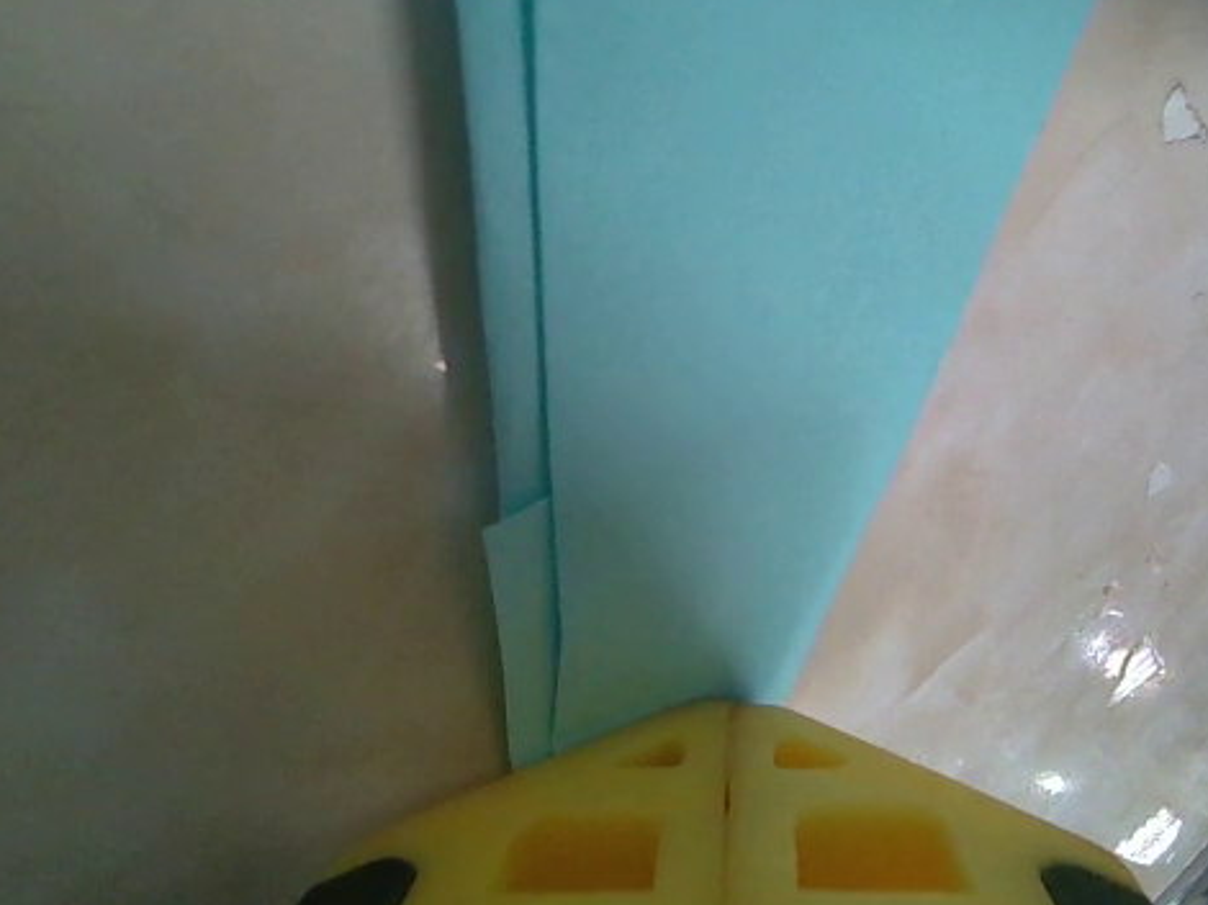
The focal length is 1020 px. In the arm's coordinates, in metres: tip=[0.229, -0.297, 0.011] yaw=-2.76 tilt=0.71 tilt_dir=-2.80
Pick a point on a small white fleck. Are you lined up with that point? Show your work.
Small white fleck: pixel (1181, 122)
Where the gripper would land, going straight down: (713, 745)
Error right in the picture ≈ 0.063 m
Error up in the picture ≈ 0.049 m
Picture right, in the arm's axes = (cos(yaw), sin(yaw)) = (cos(-2.76), sin(-2.76)) = (-0.928, -0.372)
Picture up, in the arm's axes = (-sin(yaw), cos(yaw)) = (0.372, -0.928)
Move = error right × picture right + error up × picture up = 0.063 × (-0.928, -0.372) + 0.049 × (0.372, -0.928) = (-0.040, -0.069) m
New position = tip + move = (0.229, -0.297) + (-0.040, -0.069) = (0.189, -0.366) m
Distance to move = √((-0.040)² + (-0.069)²) = 0.080 m
Lined up (within 0.02 m)? 0.080 ≥ 0.02, so no
